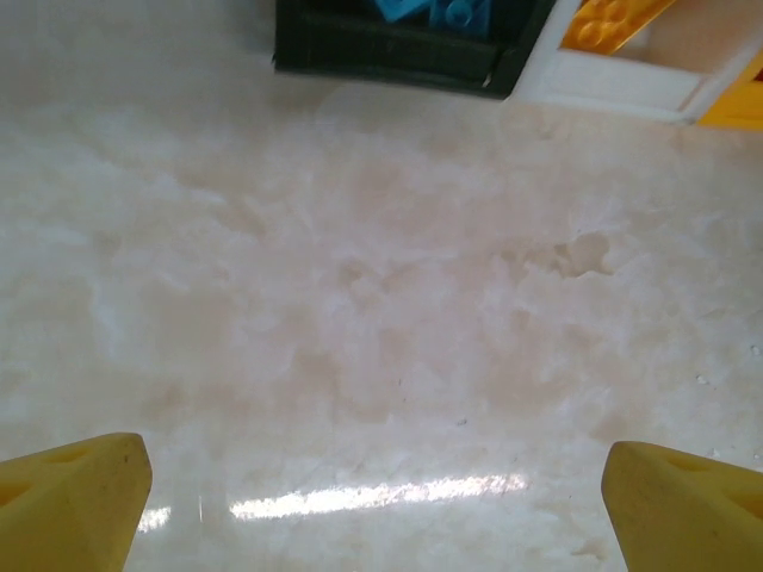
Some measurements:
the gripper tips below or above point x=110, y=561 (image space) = above
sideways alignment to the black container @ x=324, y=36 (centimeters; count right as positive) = -2.4
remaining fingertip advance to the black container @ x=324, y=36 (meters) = 0.166
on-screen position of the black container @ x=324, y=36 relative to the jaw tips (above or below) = above
